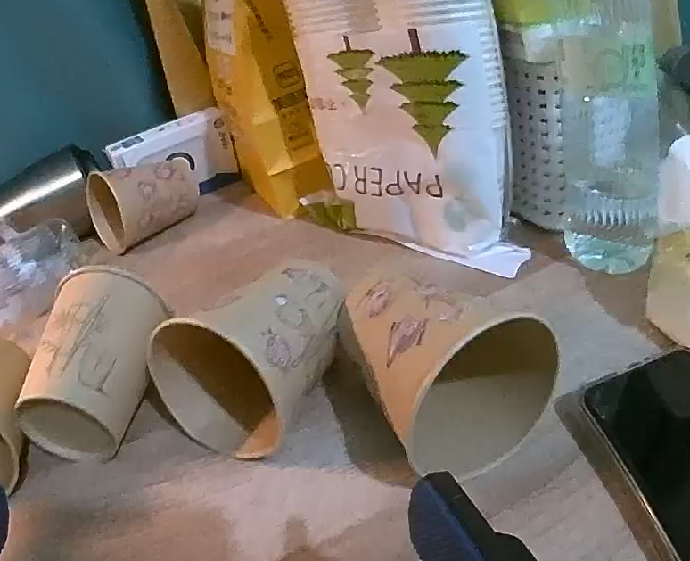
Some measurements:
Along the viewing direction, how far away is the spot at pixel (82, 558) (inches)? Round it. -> around 7 in
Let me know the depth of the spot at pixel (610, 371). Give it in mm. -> around 245 mm
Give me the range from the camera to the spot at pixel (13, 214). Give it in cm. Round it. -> around 42 cm
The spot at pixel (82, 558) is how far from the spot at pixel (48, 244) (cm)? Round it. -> around 25 cm
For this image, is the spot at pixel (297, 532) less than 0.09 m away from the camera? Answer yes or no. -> no
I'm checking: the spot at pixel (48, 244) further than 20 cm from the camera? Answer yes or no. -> yes
